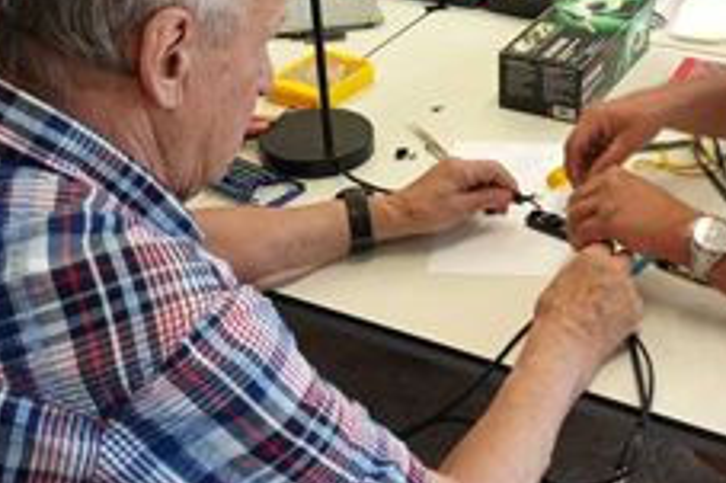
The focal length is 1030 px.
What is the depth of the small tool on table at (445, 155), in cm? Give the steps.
Endpoints: (411, 132), (536, 205)
Actual size ≈ 21.3 cm
Size in the image = √((536 − 411)² + (205 − 132)²) = 145 px
Depth = focal length × actual size ÷ size in the image = 1030 × 21.3 ÷ 145 = 151.3 cm
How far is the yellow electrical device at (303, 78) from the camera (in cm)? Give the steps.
Endpoints: (272, 80), (375, 73)
Actual size ≈ 16.7 cm
Size in the image = √((375 − 272)² + (80 − 73)²) = 103 px
Depth = focal length × actual size ÷ size in the image = 1030 × 16.7 ÷ 103 = 167.0 cm
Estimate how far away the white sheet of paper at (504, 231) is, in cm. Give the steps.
Endpoints: (431, 253), (568, 253)
Actual size ≈ 17.0 cm
Size in the image = 568 − 431 = 137 px
Depth = focal length × actual size ÷ size in the image = 1030 × 17.0 ÷ 137 = 127.8 cm
